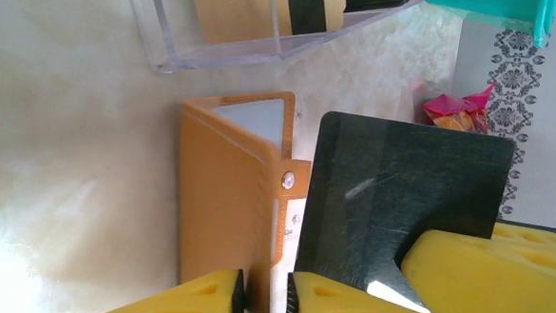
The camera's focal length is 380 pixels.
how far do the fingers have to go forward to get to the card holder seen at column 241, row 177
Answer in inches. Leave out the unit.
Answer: 0.7
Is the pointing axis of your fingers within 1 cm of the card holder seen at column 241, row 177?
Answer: nope
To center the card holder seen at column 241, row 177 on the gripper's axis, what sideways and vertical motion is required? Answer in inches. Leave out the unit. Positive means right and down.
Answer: [-0.3, -0.9]
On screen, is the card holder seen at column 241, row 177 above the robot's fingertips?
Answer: yep
